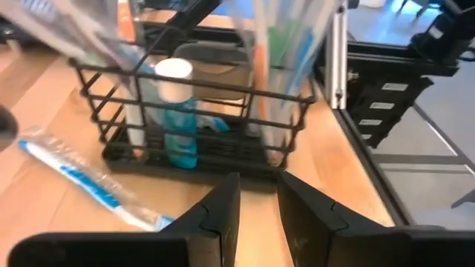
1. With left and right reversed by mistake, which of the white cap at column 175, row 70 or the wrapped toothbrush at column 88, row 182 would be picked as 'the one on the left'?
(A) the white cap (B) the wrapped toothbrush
A
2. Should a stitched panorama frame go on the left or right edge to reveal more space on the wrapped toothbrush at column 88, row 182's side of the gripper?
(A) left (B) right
A
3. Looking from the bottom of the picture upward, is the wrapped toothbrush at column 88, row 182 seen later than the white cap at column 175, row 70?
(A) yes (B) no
B
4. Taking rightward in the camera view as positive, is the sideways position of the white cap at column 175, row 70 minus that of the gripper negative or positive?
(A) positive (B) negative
B
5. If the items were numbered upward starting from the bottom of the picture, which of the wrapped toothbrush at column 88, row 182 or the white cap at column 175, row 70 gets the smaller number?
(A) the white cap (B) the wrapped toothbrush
B
